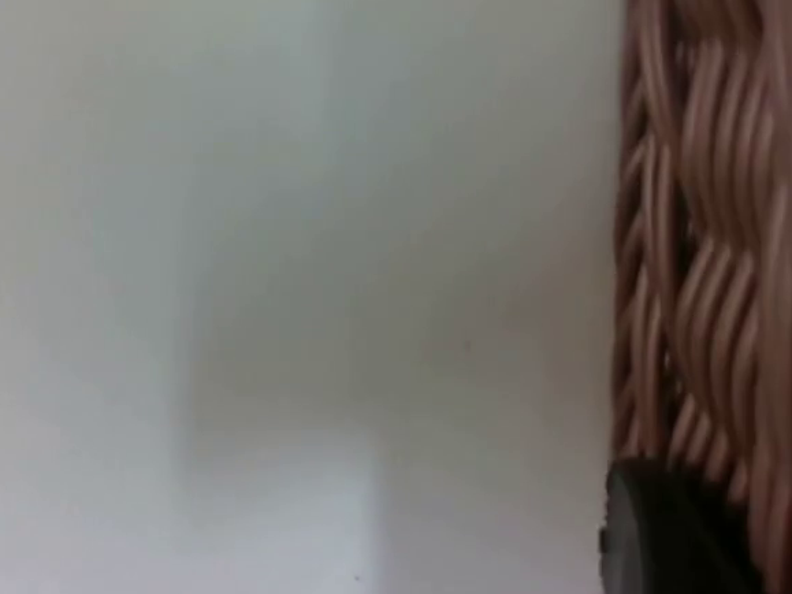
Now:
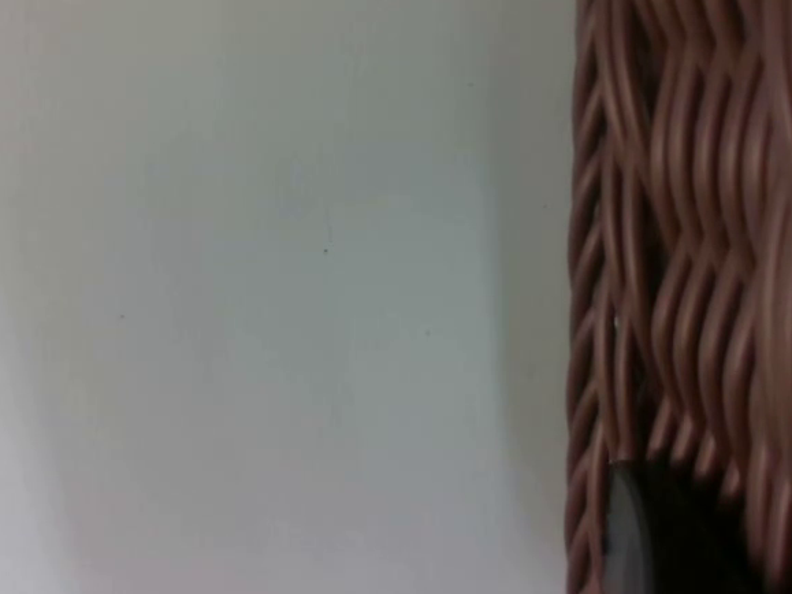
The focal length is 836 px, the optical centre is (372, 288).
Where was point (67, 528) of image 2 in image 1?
out of view
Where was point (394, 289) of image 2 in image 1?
hidden
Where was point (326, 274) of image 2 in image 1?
hidden
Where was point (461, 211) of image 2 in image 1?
out of view
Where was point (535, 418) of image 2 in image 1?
out of view
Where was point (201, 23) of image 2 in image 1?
[581, 128]
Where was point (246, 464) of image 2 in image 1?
out of view
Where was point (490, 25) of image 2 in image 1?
out of view
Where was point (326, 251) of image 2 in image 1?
hidden
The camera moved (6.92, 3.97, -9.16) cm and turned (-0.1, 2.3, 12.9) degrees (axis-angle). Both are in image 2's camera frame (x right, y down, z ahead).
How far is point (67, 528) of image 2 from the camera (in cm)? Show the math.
Match in image 1: out of view, so can't triangulate
Depth: about 23.8 cm
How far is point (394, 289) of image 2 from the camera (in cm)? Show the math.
Match in image 1: hidden, so can't triangulate
Depth: about 26.5 cm
